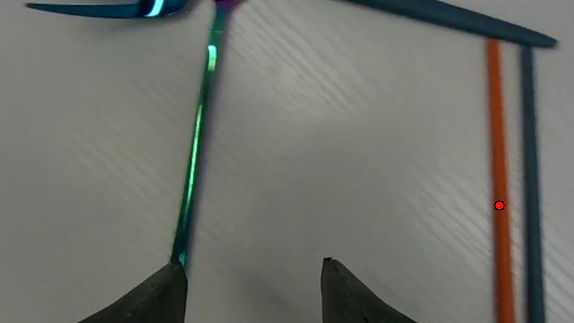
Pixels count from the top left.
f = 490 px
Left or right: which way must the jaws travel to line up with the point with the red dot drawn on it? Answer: Right
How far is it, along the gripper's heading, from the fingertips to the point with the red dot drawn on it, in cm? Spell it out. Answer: Four centimetres
